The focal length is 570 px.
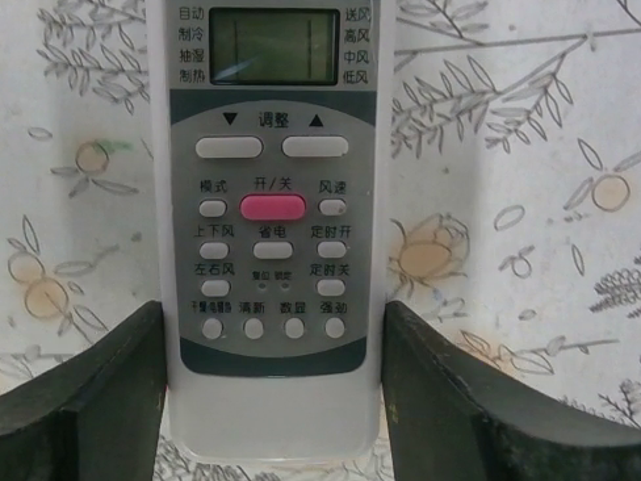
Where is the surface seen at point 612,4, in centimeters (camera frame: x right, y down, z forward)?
(6.8, -5.5, 13.7)

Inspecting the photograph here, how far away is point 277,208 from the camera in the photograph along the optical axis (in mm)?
125

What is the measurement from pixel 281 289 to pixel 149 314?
0.031 m

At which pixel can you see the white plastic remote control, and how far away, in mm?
[268, 187], 125 mm

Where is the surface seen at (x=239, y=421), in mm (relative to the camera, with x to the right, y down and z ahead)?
(-20, 44, 138)

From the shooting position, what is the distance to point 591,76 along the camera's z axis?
0.141 meters

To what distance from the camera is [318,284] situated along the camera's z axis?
131 millimetres

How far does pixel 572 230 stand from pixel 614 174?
0.66 inches

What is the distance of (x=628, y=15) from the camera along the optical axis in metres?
0.138

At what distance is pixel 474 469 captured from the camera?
7.5cm

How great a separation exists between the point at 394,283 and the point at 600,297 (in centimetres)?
5.4

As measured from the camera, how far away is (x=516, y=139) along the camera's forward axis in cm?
14.4

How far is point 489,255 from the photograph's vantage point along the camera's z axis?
0.495 feet

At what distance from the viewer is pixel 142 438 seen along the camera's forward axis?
10.9cm

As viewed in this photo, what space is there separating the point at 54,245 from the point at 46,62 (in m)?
0.047

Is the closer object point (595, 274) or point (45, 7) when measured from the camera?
point (45, 7)

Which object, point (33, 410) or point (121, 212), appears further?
point (121, 212)

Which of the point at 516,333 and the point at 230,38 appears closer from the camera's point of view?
the point at 230,38
